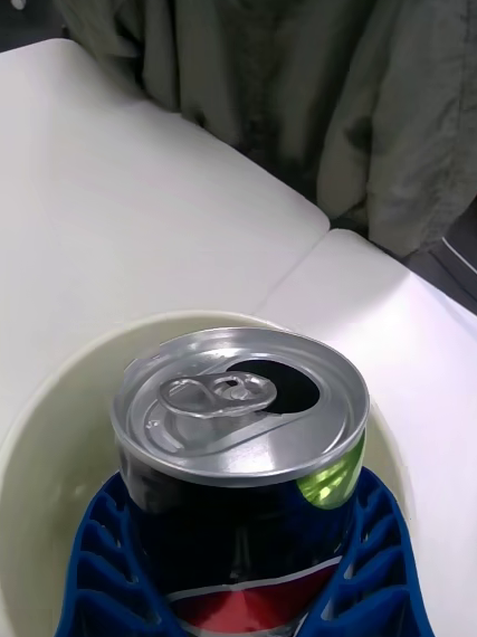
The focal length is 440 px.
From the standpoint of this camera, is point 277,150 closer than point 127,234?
No

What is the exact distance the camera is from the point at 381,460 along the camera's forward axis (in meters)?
0.246

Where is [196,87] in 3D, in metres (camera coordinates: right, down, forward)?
(-0.065, -0.354, 0.678)

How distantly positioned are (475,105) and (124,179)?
1.476 feet

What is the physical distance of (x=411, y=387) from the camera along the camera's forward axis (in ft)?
1.801

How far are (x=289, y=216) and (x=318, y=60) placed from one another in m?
0.209

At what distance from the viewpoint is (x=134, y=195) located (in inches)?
24.40

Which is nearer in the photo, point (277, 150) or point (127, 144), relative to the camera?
point (127, 144)

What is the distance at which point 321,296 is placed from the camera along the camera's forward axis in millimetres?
599

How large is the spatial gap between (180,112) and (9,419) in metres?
0.562

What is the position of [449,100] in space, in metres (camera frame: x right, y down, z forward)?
(0.223, -0.231, 0.459)

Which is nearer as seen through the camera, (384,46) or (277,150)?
(384,46)

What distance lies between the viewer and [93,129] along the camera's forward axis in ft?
2.205

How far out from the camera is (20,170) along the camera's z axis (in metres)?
0.590

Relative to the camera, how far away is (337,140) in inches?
22.60

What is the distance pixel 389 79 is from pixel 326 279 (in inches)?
10.08

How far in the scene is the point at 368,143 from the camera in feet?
1.819
